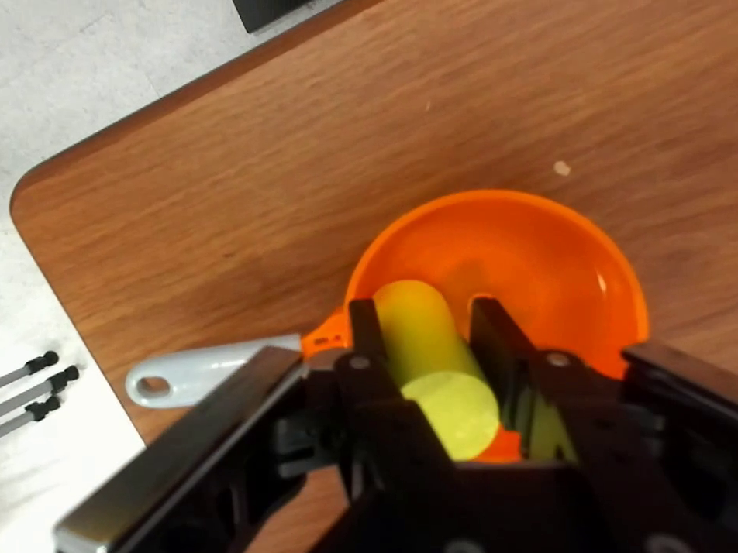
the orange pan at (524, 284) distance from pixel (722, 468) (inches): 4
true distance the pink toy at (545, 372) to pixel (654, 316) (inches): Not visible
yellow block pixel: (437, 377)
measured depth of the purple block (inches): No purple block in view
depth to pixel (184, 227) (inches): 9
